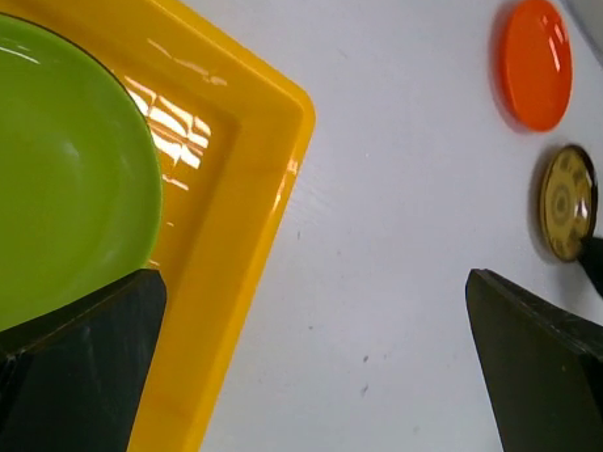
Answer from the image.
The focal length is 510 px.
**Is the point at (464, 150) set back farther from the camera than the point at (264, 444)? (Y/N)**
Y

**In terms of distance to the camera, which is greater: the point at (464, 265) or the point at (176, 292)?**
the point at (464, 265)

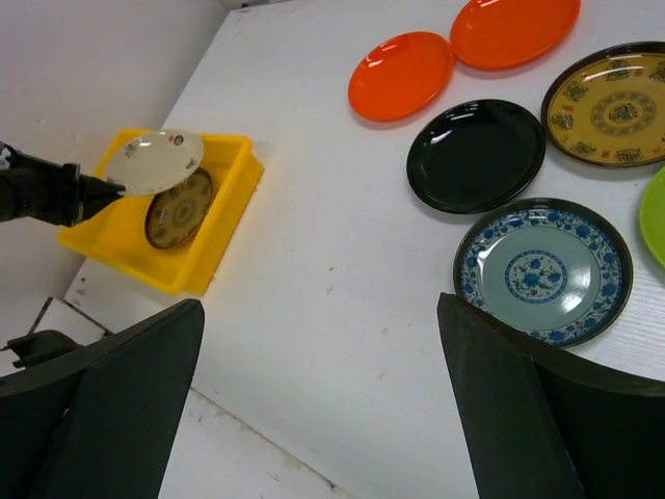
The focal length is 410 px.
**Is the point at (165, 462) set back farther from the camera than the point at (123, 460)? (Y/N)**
Y

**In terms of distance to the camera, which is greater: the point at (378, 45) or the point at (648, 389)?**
the point at (378, 45)

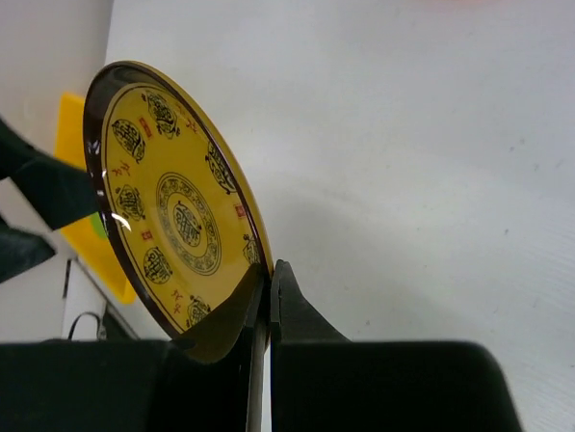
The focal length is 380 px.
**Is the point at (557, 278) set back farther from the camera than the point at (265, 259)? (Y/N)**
Y

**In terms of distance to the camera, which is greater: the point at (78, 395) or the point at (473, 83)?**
the point at (473, 83)

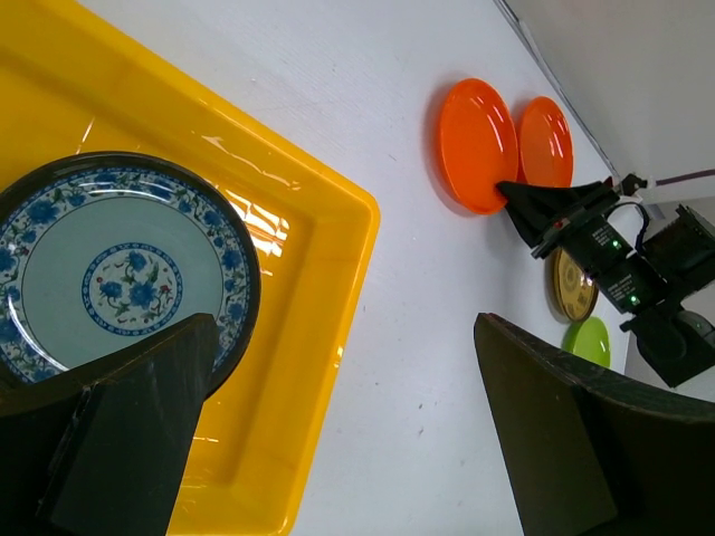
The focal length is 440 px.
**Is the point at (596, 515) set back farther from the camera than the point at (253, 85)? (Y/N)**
N

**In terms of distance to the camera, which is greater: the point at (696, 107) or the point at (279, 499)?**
the point at (696, 107)

